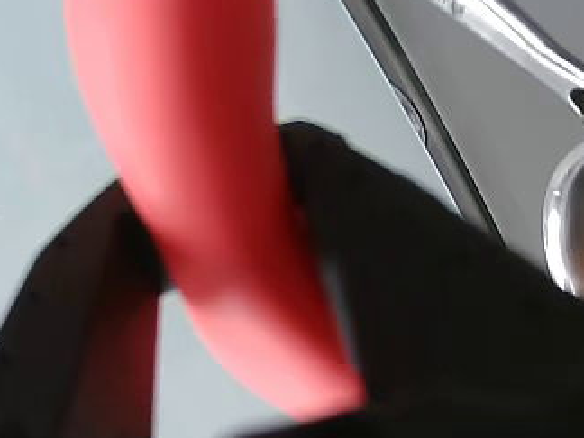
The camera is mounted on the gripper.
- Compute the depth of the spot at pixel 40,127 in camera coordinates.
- 48.3 cm
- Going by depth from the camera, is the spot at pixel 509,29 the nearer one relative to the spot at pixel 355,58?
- yes
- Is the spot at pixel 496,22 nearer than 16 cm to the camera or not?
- no
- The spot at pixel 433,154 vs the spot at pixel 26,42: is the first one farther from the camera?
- yes
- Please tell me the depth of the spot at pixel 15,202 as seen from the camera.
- 48.3 cm
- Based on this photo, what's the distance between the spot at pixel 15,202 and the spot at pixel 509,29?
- 33.2 cm
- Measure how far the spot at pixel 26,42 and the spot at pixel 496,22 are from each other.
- 30.4 cm
